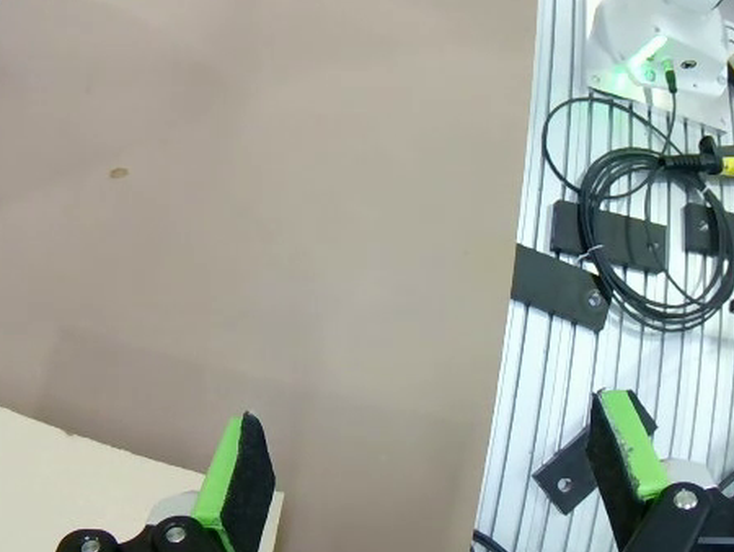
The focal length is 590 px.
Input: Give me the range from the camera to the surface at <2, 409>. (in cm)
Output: 33.1
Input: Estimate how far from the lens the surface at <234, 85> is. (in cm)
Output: 51.9
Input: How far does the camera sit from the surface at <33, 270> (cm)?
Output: 46.6
